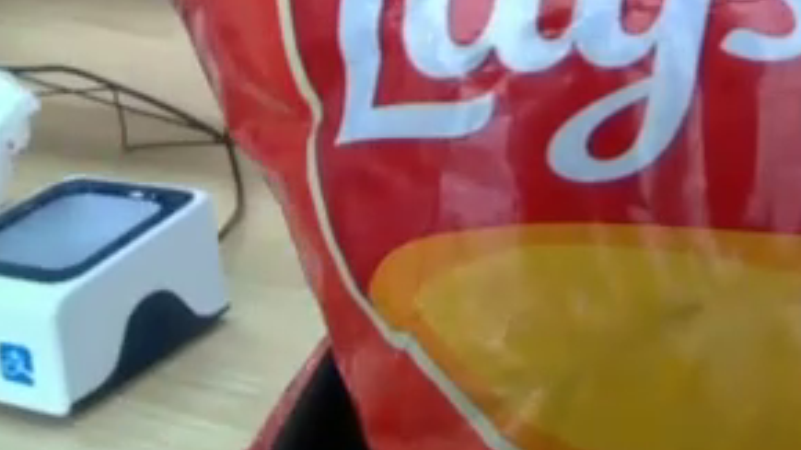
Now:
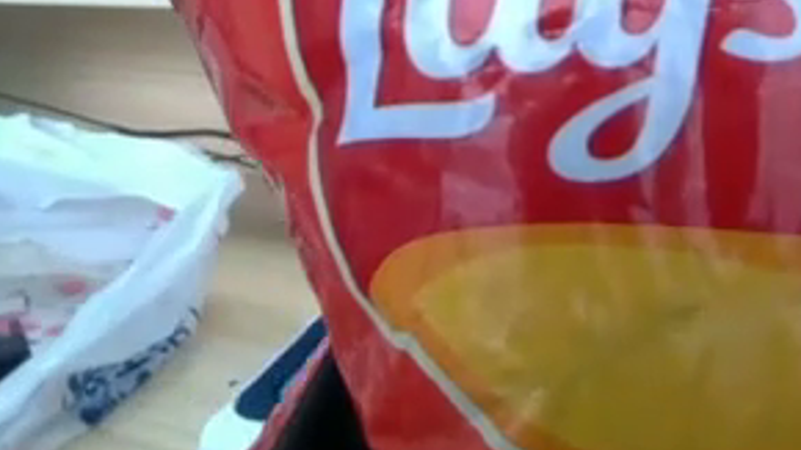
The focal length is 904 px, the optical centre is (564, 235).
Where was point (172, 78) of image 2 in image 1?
[47, 22]
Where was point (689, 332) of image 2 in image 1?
moved
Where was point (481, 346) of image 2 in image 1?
moved
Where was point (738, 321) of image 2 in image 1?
moved
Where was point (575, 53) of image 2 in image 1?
moved
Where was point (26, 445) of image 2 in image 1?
out of view
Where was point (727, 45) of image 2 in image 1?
moved
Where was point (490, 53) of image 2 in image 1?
moved
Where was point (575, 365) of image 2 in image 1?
moved
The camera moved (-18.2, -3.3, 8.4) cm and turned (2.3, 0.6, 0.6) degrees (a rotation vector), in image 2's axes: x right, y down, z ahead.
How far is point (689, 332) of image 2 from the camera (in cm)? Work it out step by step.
Match in image 1: it moved, so can't triangulate
Estimated depth ≈ 6.6 cm
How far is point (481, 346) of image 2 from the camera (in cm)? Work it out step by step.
Match in image 1: it moved, so can't triangulate
Estimated depth ≈ 6.7 cm
